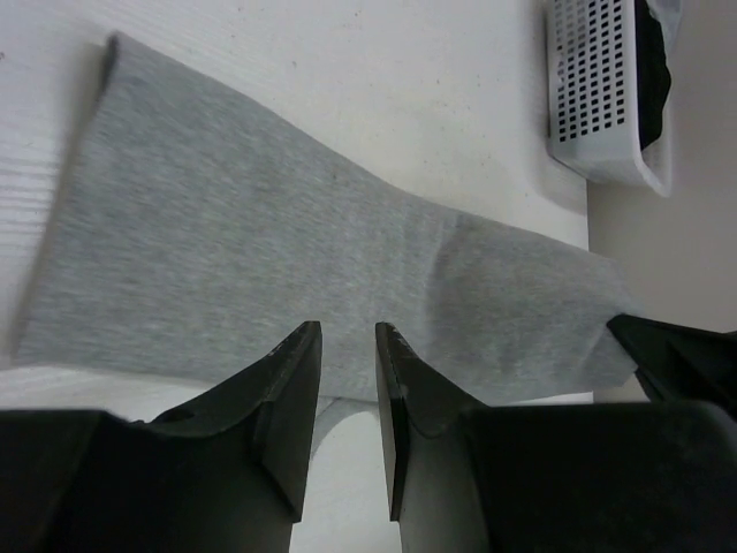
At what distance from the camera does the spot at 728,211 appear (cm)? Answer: 61.3 cm
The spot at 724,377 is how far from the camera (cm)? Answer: 28.1 cm
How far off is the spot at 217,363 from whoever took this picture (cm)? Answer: 22.8 cm
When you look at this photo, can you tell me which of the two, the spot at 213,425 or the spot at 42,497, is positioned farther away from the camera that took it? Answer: the spot at 213,425
